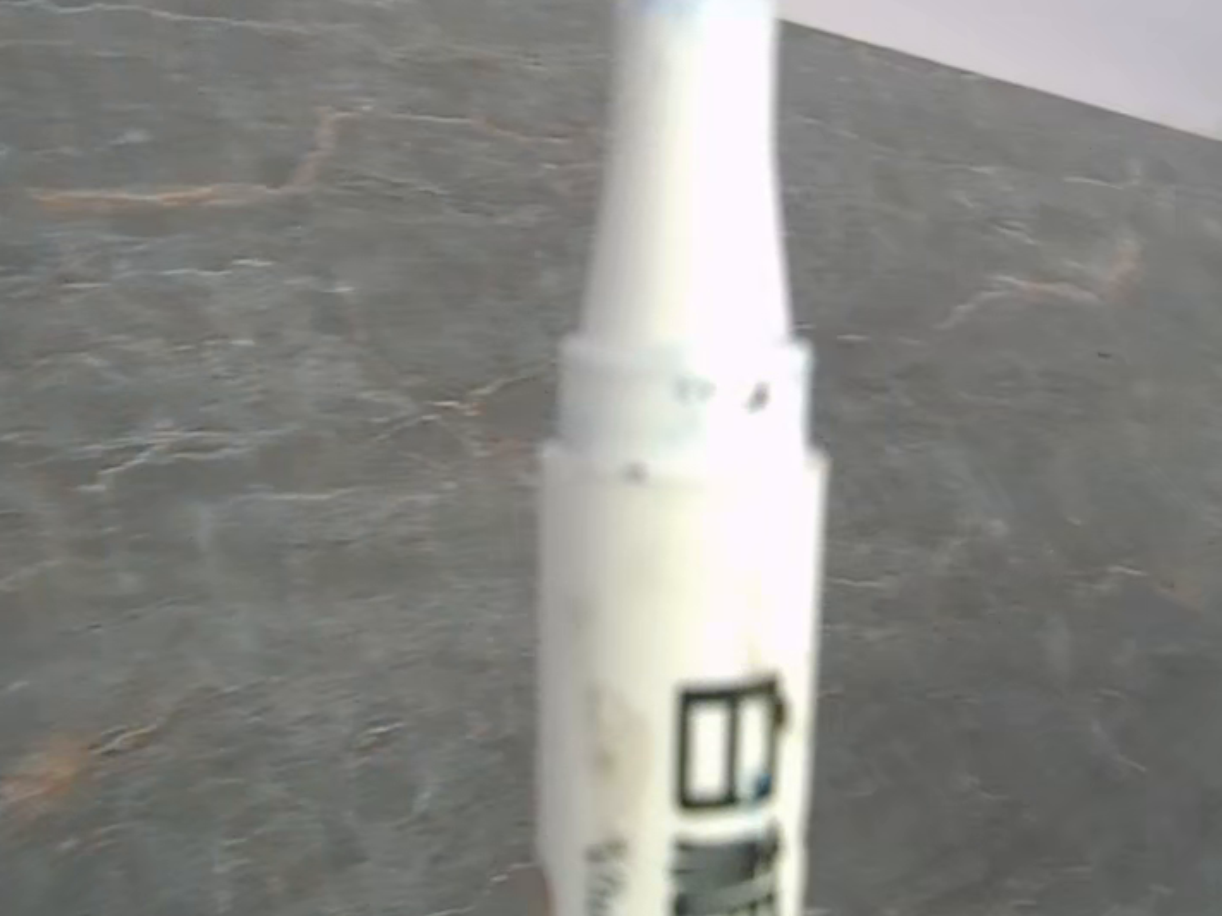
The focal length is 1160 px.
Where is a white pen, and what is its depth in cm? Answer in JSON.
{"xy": [681, 471], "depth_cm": 5.0}
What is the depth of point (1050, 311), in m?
0.506
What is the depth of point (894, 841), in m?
0.322
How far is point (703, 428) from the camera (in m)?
0.050
